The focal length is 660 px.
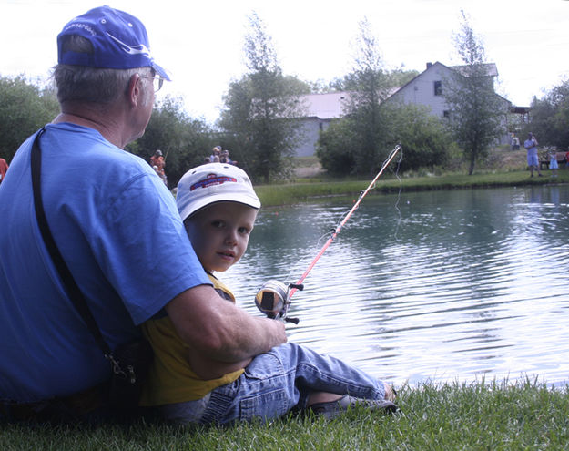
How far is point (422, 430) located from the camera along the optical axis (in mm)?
2234

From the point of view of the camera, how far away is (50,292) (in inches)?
76.8

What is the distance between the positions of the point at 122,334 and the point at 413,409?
1178mm

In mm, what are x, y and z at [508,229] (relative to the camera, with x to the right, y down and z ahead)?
(4092, 67, 12125)

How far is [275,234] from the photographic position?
1434cm

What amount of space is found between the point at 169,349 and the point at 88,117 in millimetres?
779

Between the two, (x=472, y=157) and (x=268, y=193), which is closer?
(x=268, y=193)

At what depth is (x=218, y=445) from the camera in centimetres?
211

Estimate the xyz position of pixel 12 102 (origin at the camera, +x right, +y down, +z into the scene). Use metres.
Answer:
(-15.38, -6.94, 37.50)

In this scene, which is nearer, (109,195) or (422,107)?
(109,195)

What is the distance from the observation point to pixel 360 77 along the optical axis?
39656 millimetres

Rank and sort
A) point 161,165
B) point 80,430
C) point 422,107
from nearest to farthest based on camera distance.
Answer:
point 80,430 → point 161,165 → point 422,107

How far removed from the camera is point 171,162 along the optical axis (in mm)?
44125

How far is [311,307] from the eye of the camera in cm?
653

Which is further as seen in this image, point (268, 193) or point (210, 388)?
point (268, 193)

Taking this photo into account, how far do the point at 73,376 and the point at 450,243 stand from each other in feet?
30.6

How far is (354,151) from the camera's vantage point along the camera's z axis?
40969 millimetres

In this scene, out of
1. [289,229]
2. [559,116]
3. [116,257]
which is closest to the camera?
[116,257]

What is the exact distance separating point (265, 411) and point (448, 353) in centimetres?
259

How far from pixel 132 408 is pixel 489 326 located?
3.74m

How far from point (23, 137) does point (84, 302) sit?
37877 millimetres

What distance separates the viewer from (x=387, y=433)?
87.2 inches

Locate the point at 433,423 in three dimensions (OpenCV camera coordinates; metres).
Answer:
(0.52, 0.69, 2.32)
